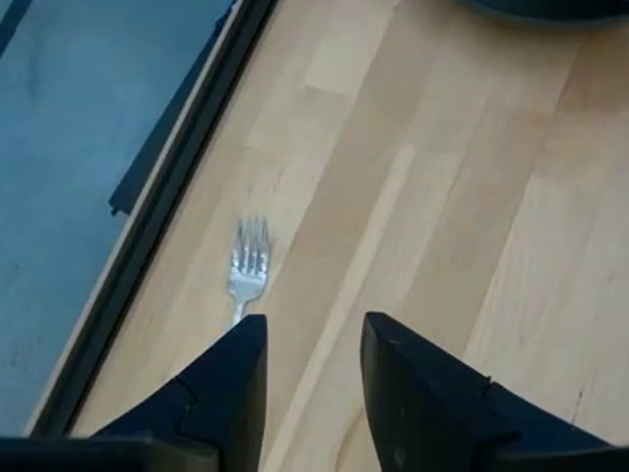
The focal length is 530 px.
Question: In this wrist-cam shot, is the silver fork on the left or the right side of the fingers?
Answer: left

